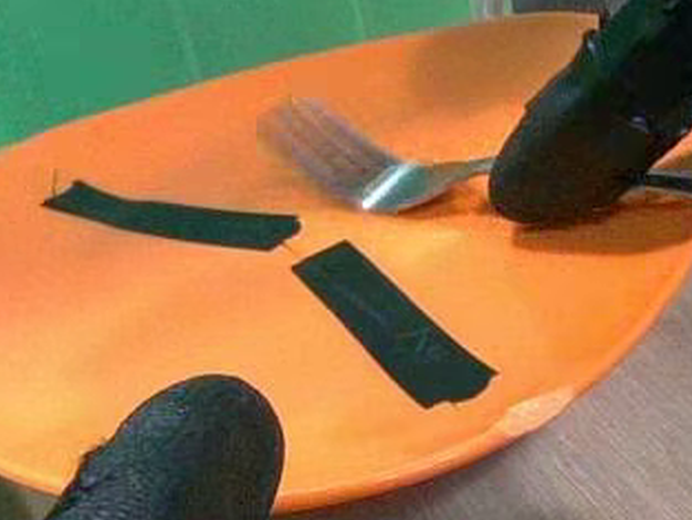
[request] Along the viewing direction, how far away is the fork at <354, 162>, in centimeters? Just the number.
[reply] 27.4
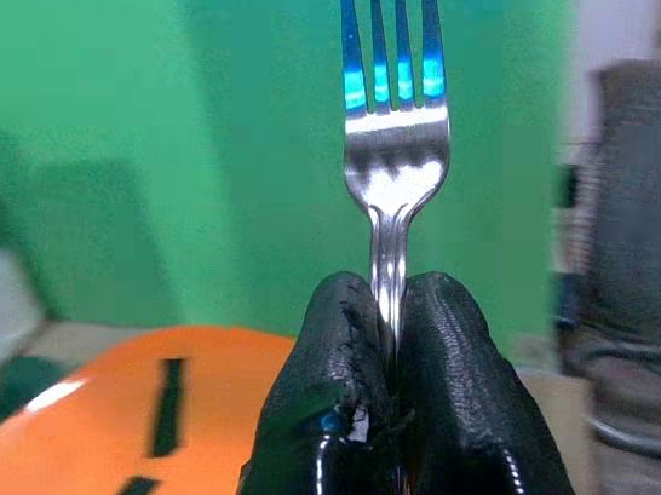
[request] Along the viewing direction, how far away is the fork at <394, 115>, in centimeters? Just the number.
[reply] 11.8
